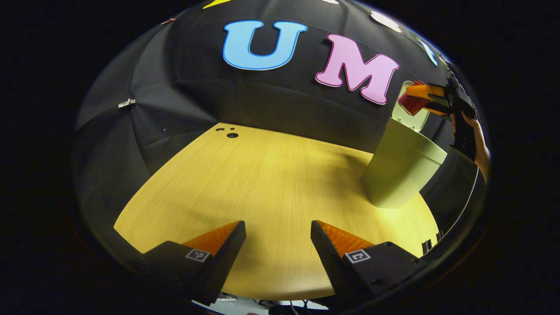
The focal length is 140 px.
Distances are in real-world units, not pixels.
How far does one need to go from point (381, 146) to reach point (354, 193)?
7.80 inches

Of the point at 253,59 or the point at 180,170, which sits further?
the point at 253,59

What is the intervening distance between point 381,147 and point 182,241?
0.611 metres

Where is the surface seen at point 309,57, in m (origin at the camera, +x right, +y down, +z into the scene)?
(0.106, -0.460, 0.399)

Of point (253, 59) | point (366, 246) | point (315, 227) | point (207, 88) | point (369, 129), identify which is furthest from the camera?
point (369, 129)

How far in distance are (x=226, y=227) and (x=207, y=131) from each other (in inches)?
25.10

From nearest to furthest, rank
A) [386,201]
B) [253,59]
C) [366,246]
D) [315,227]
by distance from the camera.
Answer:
[366,246]
[315,227]
[386,201]
[253,59]

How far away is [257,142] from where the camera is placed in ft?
1.924

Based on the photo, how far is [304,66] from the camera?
43.5cm

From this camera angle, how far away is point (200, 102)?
1.855 feet

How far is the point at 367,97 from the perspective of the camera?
472mm

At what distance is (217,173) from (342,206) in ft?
1.238

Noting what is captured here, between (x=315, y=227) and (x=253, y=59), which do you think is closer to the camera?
(x=315, y=227)

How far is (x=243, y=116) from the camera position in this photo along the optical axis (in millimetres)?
635

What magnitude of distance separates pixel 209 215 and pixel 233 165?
20.9 centimetres

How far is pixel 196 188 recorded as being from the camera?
1.045 ft

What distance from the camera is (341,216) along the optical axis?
32.5 centimetres

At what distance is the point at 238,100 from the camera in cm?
57.2

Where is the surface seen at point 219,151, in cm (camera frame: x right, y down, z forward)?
(-23.2, -4.0, 48.7)

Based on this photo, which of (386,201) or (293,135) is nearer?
(386,201)

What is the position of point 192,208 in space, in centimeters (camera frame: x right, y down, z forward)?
(-21.0, 12.6, 26.3)

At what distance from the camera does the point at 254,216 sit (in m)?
0.290

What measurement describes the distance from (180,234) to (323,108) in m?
0.691
